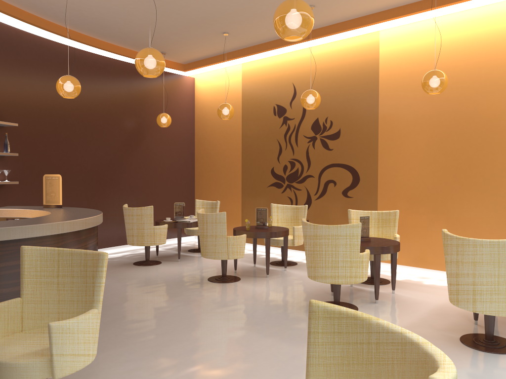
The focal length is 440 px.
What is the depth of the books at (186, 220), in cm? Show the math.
Opposite edges: (175, 219), (197, 220)
Real span ~ 39.9 cm
Span in pixels = sqrt((197 - 175)**2 + (220 - 219)**2) = 22 px
Depth = focal length * real span / span in pixels = 440 * 39.9 / 22 = 798.0 cm
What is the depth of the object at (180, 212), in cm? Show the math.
Opposite edges: (179, 202), (179, 219)
Real span ~ 32.3 cm
Span in pixels = 219 - 202 = 17 px
Depth = focal length * real span / span in pixels = 440 * 32.3 / 17 = 836.0 cm
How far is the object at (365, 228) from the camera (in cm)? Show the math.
Opposite edges: (364, 216), (365, 241)
Real span ~ 31.5 cm
Span in pixels = sqrt((365 - 364)**2 + (241 - 216)**2) = 25 px
Depth = focal length * real span / span in pixels = 440 * 31.5 / 25 = 554.4 cm
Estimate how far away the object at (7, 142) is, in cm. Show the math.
Opposite edges: (6, 132), (5, 152)
Real span ~ 29.7 cm
Span in pixels = sqrt((6 - 5)**2 + (152 - 132)**2) = 20 px
Depth = focal length * real span / span in pixels = 440 * 29.7 / 20 = 653.4 cm
